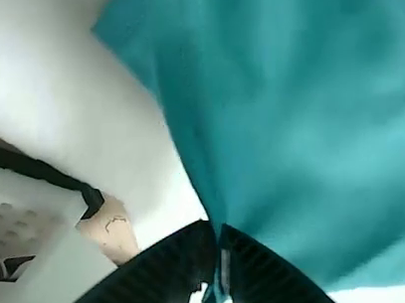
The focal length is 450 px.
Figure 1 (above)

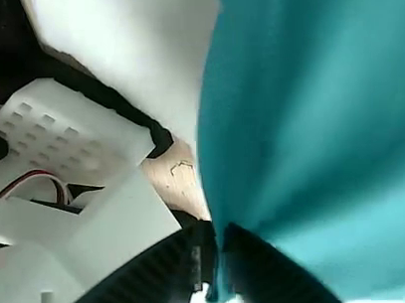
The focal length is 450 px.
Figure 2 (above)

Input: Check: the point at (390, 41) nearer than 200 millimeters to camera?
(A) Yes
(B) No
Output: A
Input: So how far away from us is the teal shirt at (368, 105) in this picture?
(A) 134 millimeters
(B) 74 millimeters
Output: A
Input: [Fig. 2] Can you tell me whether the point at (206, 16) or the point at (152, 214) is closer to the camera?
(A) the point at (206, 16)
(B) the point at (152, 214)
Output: A
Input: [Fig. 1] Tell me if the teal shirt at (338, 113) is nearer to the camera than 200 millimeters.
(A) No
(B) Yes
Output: B
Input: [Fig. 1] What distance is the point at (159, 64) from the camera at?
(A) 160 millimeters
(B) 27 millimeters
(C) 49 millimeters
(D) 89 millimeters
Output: A
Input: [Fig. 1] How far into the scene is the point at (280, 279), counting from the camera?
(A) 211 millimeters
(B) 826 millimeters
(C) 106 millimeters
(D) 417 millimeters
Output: C
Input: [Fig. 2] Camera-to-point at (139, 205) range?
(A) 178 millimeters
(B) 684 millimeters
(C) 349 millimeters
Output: A
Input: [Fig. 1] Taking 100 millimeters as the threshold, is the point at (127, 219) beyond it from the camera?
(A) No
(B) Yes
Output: B
